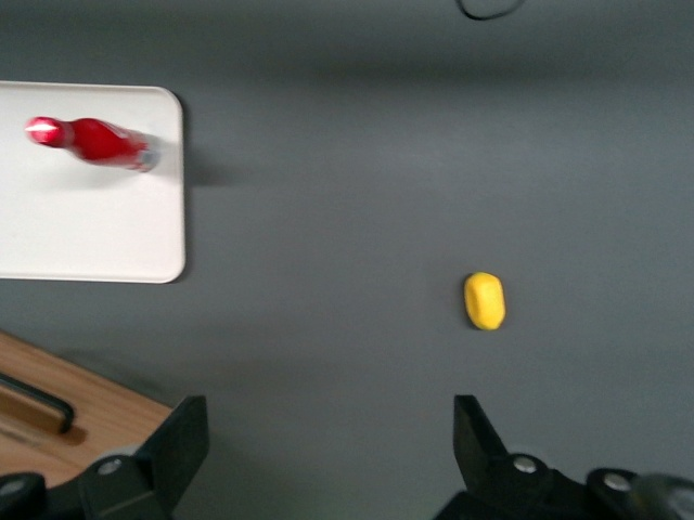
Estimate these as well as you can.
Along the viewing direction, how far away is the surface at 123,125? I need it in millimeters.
Maybe 560 mm.
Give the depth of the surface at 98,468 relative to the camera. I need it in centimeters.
Its depth is about 9.6 cm.
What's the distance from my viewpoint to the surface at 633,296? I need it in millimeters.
I'd estimate 603 mm.
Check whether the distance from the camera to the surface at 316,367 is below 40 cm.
No.
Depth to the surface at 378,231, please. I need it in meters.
The depth is 0.584 m.
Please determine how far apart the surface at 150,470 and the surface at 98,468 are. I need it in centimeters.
It's about 1.3 cm.
